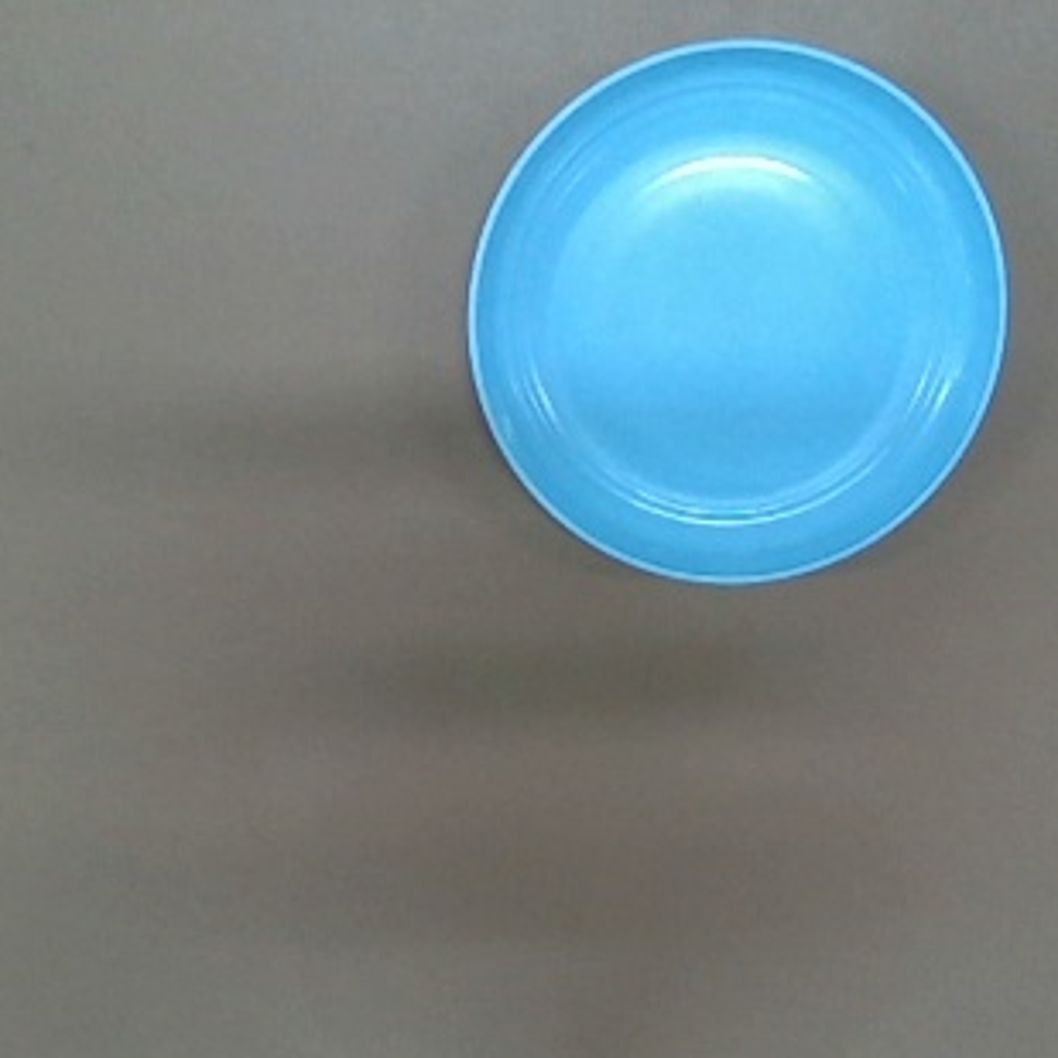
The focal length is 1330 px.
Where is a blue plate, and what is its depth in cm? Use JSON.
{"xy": [741, 258], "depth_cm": 49.6}
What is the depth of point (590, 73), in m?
0.48
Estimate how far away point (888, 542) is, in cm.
53.9
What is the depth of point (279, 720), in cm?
56.3
